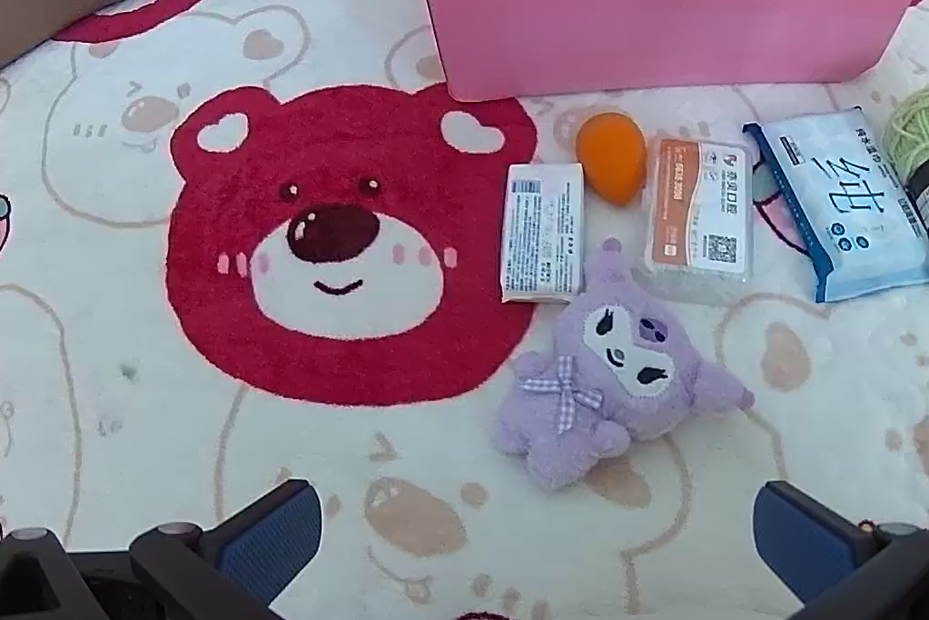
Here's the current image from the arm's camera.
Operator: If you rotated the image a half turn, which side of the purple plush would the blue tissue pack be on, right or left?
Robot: Left.
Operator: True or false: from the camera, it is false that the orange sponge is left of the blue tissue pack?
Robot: False.
